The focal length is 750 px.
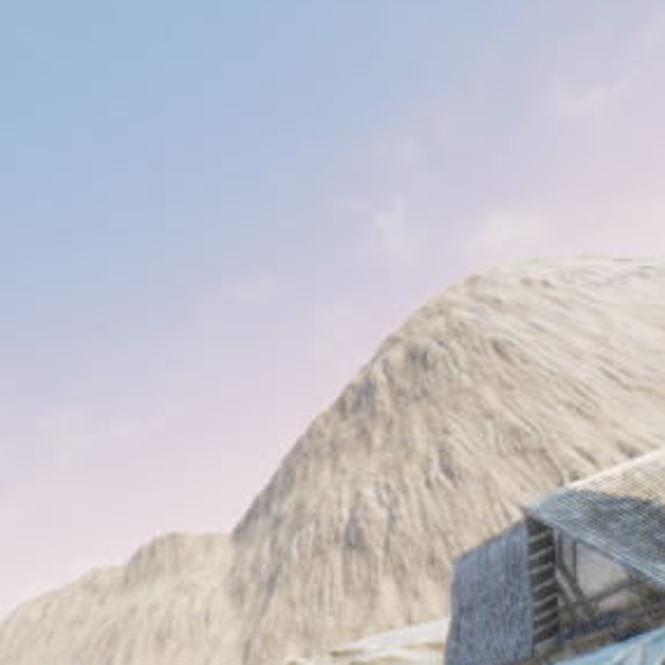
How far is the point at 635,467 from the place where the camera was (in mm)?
21338

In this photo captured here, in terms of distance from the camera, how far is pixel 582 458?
264 ft

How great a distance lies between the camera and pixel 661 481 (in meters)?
20.8

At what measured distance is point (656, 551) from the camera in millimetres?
17994

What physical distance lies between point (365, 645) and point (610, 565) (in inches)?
1007

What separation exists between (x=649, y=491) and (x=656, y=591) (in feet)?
10.1

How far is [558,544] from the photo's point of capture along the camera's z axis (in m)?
19.8

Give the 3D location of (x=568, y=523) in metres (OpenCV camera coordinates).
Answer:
(5.06, 4.36, 18.79)

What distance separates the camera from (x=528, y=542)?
19.5 m

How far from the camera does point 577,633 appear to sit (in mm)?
19745

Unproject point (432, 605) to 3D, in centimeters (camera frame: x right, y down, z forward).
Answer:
(829, 2574, 7508)

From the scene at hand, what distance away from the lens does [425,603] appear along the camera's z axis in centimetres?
7586

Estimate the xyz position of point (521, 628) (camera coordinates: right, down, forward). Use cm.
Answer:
(472, 798, 2200)

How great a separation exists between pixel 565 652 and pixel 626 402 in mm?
69179

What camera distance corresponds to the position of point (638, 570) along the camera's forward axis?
56.7 feet

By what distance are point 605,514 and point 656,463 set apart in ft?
10.8
